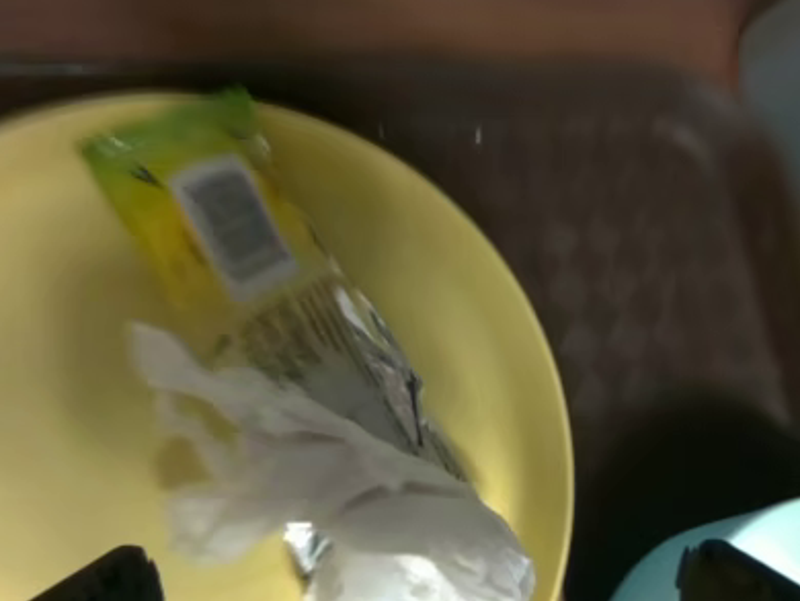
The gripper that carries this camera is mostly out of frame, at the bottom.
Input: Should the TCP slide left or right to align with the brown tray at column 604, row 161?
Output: right
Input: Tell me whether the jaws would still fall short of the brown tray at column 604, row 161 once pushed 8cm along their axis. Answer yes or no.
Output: yes
